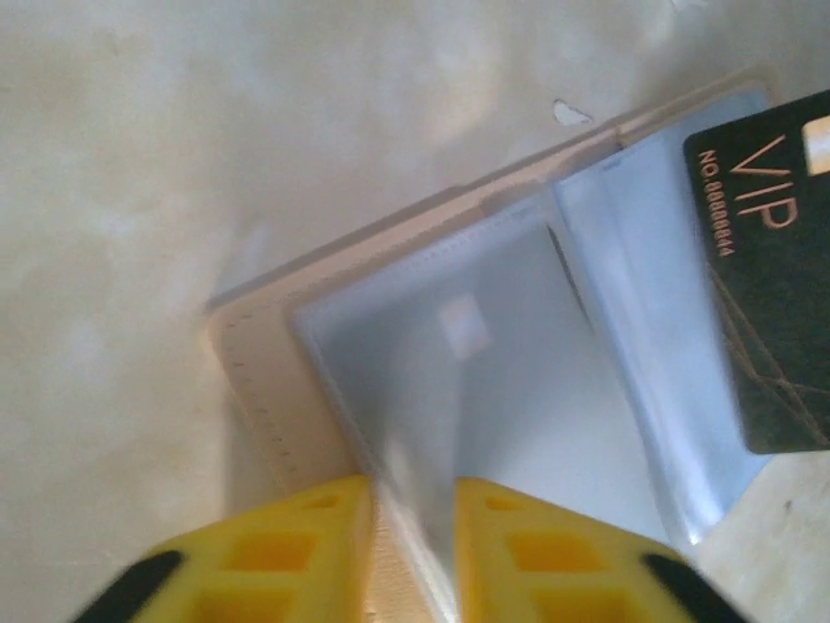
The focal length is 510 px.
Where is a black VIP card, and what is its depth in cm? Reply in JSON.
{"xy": [759, 168], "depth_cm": 11.1}
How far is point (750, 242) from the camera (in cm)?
11.7
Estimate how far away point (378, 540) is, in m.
0.097
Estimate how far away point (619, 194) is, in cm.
11.4
